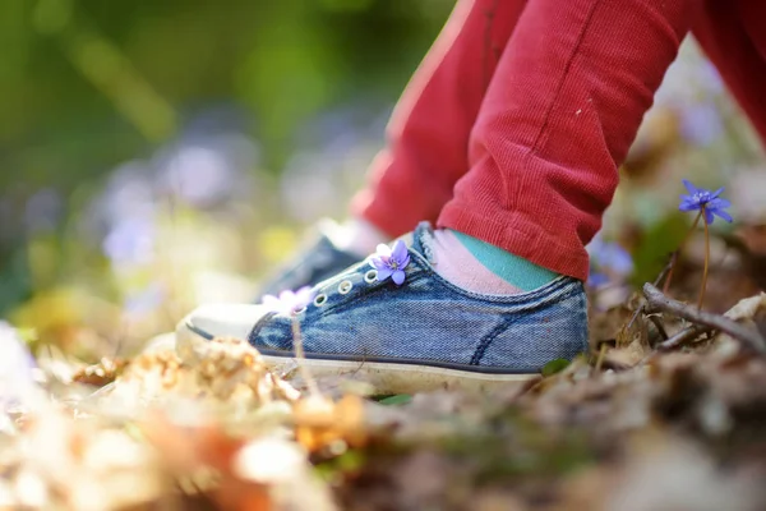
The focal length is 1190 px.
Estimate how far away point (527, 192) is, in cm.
55.4
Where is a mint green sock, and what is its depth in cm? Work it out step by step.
Location: (507, 263)
Edge pixels: (452, 231), (547, 282)
Apparent size = sqrt((547 - 452)^2 + (282 - 231)^2) = 108 px
Real size ≈ 5.1 cm
Depth = focal length * real size / apparent size = 1190 * 5.1 / 108 = 56.2 cm
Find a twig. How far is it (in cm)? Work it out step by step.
Location: (701, 318)
Edge pixels: (644, 294), (765, 344)
Apparent size = sqrt((765 - 644)^2 + (344 - 294)^2) = 131 px
Real size ≈ 5.6 cm
Depth = focal length * real size / apparent size = 1190 * 5.6 / 131 = 50.9 cm
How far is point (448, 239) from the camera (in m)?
0.582
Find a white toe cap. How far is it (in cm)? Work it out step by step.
Location: (224, 320)
Edge pixels: (179, 323), (267, 312)
Apparent size = sqrt((267 - 179)^2 + (323 - 312)^2) = 89 px
Real size ≈ 4.5 cm
Depth = focal length * real size / apparent size = 1190 * 4.5 / 89 = 60.2 cm
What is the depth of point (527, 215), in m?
0.556
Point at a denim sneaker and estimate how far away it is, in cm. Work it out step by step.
Location: (410, 330)
Edge pixels: (180, 326), (586, 330)
Apparent size = sqrt((586 - 180)^2 + (330 - 326)^2) = 406 px
Real size ≈ 19.6 cm
Depth = focal length * real size / apparent size = 1190 * 19.6 / 406 = 57.4 cm
